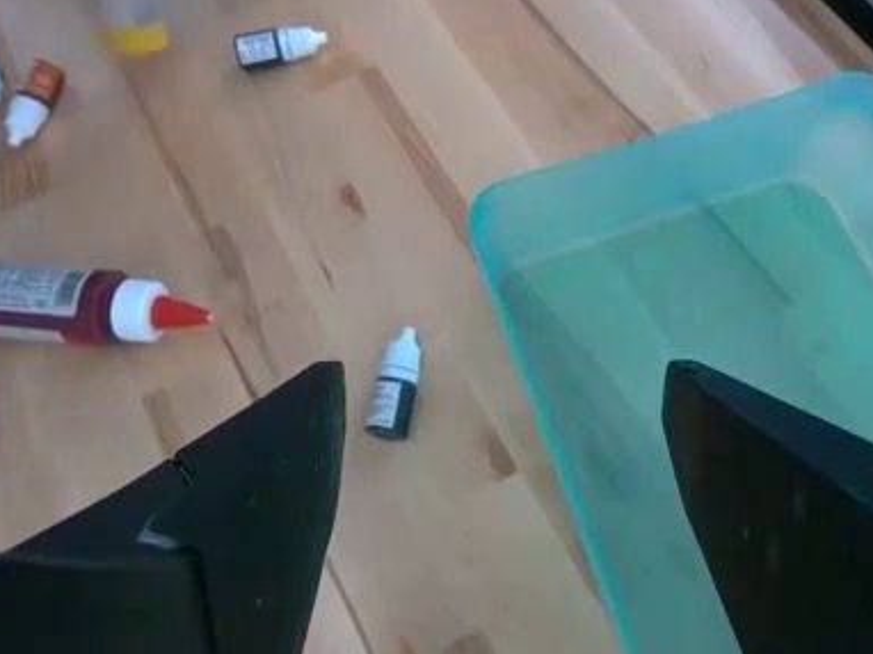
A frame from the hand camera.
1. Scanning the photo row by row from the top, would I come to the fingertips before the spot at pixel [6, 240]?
No.
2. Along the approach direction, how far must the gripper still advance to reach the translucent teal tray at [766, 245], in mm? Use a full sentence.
The along-axis distance from the fingertips to the translucent teal tray works out to 238 mm.
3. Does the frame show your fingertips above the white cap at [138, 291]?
No.
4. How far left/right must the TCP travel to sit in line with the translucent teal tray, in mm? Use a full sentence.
The horizontal offset in the image from the tool tip to the translucent teal tray is 137 mm right.
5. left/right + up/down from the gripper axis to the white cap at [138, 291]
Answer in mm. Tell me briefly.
The gripper should go 151 mm left and 65 mm down.
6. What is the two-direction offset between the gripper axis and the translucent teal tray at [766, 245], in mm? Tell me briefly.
Go 137 mm right and 53 mm down.
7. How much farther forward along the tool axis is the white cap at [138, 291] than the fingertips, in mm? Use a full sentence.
Ignoring sideways offset, the white cap at [138, 291] is ahead of the fingertips along the gripper's axis by 209 mm.
